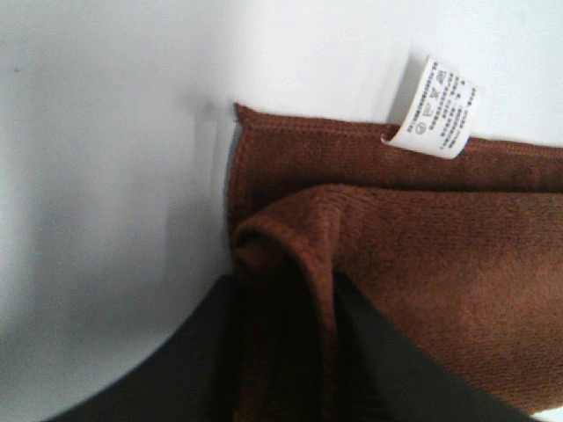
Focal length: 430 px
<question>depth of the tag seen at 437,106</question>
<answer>~14.1 cm</answer>
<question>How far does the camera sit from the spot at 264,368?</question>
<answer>~10.9 cm</answer>
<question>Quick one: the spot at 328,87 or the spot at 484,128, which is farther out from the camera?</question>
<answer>The spot at 484,128</answer>
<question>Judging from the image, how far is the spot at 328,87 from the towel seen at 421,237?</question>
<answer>~5.5 cm</answer>
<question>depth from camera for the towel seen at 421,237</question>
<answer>~13.4 cm</answer>
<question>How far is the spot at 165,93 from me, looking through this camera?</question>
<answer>~11.5 cm</answer>
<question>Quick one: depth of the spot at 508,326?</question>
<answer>~14.9 cm</answer>
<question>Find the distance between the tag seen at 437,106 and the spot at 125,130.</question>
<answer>~9.6 cm</answer>
